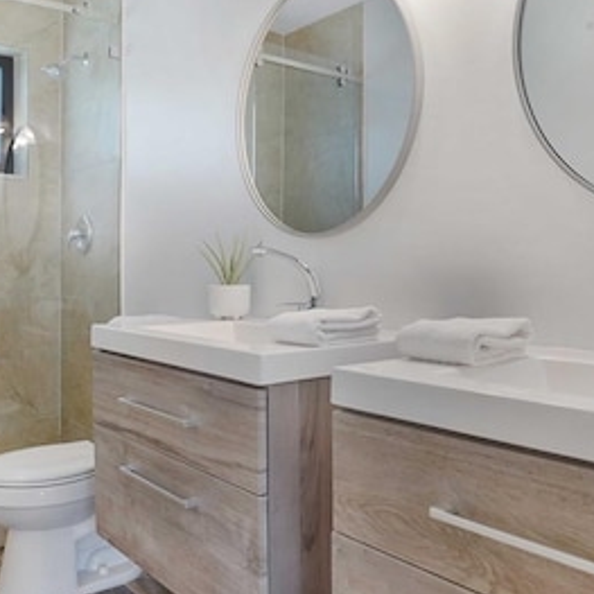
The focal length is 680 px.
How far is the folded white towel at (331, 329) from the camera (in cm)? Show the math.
Endpoints: (268, 331), (380, 322)
True span: about 23.9 cm
Span in pixels = sqrt((380 - 268)^2 + (331 - 322)^2) = 112 px
Distance from the camera = focal length * true span / span in pixels = 680 * 23.9 / 112 = 145.1 cm
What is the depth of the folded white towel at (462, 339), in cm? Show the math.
Endpoints: (395, 341), (528, 341)
True span: about 22.8 cm
Span in pixels = 528 - 395 = 133 px
Distance from the camera = focal length * true span / span in pixels = 680 * 22.8 / 133 = 116.6 cm
